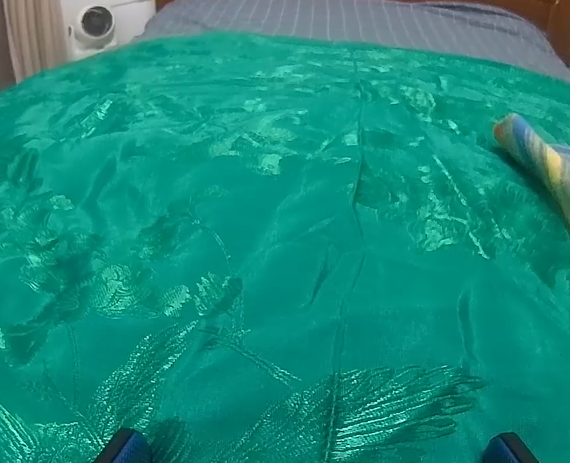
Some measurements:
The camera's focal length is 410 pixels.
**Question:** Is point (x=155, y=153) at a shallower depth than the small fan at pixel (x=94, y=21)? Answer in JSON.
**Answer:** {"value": true}

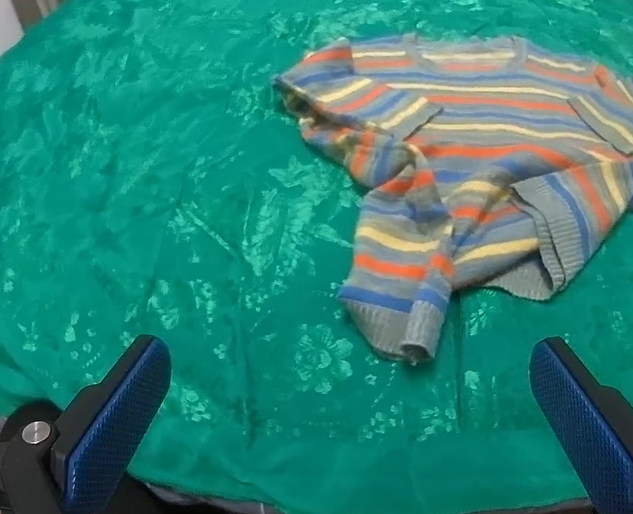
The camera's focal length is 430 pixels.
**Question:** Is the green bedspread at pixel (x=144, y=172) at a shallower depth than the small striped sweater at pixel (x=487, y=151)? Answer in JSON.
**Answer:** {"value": false}

